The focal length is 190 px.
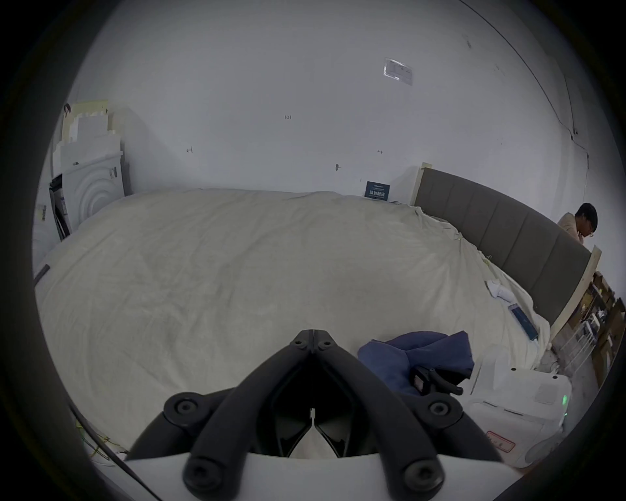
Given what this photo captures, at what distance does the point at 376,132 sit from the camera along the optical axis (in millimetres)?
978

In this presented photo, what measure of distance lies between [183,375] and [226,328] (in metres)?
0.105

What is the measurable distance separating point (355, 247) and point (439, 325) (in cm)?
31.5

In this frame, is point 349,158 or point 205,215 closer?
point 205,215

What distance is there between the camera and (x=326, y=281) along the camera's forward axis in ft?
1.290

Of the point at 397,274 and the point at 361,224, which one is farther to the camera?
the point at 361,224

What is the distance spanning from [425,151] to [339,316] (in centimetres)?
134.3

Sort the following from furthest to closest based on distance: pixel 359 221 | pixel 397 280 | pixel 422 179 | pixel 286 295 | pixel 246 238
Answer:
pixel 422 179 → pixel 359 221 → pixel 246 238 → pixel 397 280 → pixel 286 295

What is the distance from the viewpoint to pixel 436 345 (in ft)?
0.720

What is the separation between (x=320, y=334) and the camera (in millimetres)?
101

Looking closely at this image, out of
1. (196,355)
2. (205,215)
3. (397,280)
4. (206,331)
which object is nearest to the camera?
(196,355)

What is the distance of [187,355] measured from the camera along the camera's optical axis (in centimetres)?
19.9

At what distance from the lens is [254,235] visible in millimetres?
516

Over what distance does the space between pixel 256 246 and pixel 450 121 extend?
5.257 feet

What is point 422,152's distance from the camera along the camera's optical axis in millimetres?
1049

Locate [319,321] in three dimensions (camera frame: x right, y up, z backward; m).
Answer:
(0.011, -0.121, -0.305)

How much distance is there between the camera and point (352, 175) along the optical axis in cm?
112.1

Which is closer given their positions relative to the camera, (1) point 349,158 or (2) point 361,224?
(2) point 361,224

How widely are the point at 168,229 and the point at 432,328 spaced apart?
0.771 m

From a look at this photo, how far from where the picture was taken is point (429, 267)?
482 millimetres

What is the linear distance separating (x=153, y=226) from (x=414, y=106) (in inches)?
62.35

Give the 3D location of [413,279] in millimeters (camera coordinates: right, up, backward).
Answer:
(259, -72, -432)

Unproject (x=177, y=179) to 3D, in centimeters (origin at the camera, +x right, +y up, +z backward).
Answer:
(-93.6, 49.5, -98.2)
